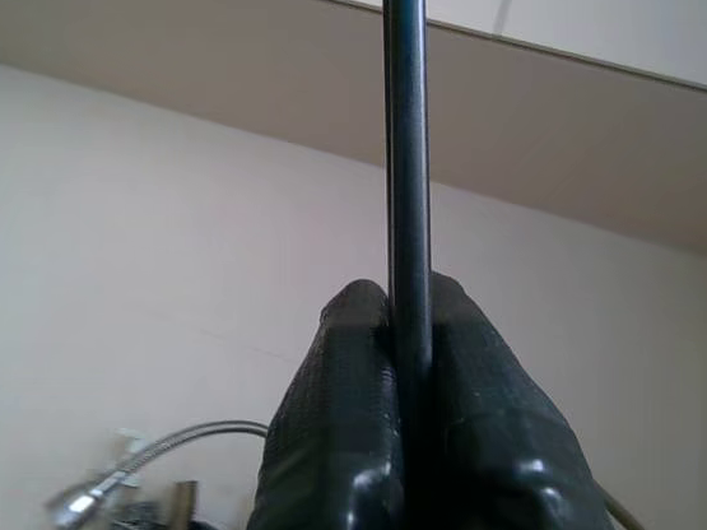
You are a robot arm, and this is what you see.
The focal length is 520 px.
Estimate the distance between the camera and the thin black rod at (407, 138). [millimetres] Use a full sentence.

The thin black rod at (407, 138) sits 69 mm from the camera.

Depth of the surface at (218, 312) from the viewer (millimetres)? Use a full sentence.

The surface at (218, 312) has a depth from the camera of 844 mm.

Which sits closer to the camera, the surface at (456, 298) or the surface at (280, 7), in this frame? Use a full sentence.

Checking the surface at (456, 298) against the surface at (280, 7), the one with less depth is the surface at (456, 298).

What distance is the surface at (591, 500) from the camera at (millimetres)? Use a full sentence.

The surface at (591, 500) appears at a camera distance of 62 mm.

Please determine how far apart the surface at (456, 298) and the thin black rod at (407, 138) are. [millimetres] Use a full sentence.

A straight line from the surface at (456, 298) to the thin black rod at (407, 138) would be 25 mm long.

